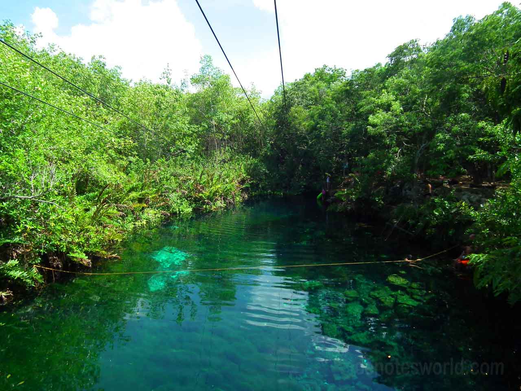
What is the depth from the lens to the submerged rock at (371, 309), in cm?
589.1
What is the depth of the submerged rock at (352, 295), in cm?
660.5
